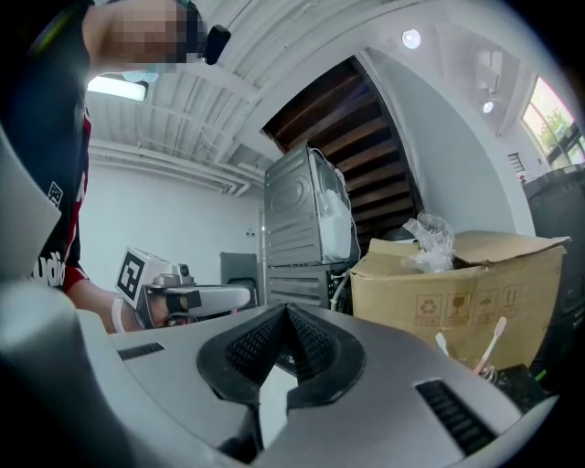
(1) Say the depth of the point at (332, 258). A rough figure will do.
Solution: 0.7 meters
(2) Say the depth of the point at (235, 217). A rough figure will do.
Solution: 2.4 meters
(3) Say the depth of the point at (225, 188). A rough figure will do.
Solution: 2.3 meters
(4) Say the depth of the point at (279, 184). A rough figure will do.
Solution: 1.0 meters
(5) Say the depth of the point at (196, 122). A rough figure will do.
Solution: 1.2 meters
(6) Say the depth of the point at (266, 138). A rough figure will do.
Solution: 1.5 meters
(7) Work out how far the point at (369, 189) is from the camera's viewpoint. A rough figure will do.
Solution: 1.7 meters
